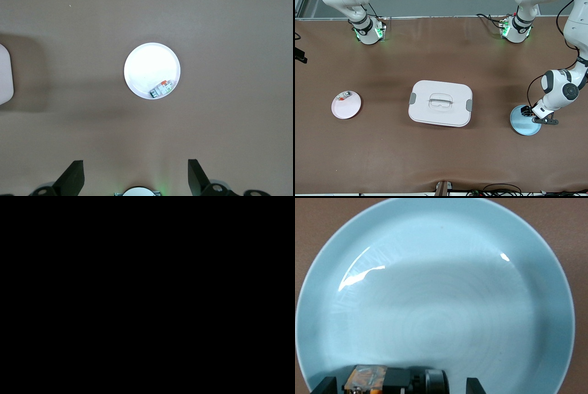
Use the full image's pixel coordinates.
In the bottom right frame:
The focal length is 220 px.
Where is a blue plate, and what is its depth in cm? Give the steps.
Position in the image: (436, 241)
Edge pixels: (295, 315), (574, 315)
Apparent size = 574 − 295 = 279 px
Physical size ≈ 18.2 cm
Depth = focal length × physical size / apparent size = 220 × 18.2 / 279 = 14.4 cm
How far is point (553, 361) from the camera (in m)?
0.15
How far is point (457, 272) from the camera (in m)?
0.15
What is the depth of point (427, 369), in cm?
15.4
